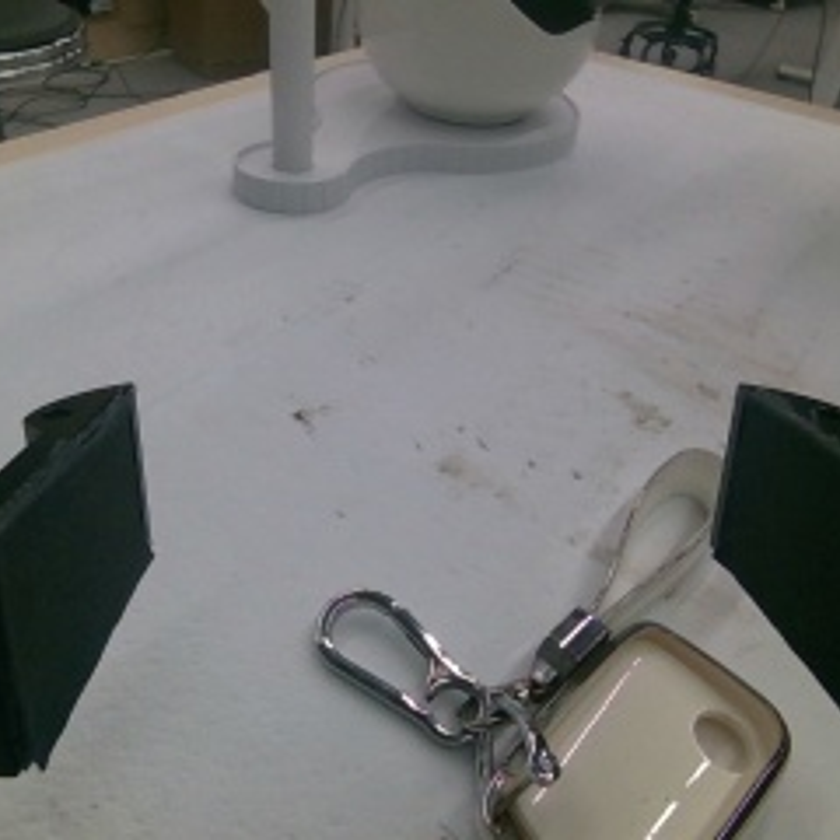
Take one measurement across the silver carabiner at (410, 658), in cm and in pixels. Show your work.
Actual size ≈ 1.9 cm
Edges: (382, 697), (430, 633)
Apparent size = √((430 - 382)² + (697 - 633)²) = 80 px
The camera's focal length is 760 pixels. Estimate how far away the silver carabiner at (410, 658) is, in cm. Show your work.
Distance = focal length × actual size / apparent size = 760 × 1.9 / 80 = 18.1 cm
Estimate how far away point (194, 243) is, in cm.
33.4
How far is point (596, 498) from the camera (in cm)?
22.8
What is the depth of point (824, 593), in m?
0.09
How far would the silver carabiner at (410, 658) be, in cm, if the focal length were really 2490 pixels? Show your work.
Distance = focal length × actual size / apparent size = 2490 × 1.9 / 80 = 59.1 cm
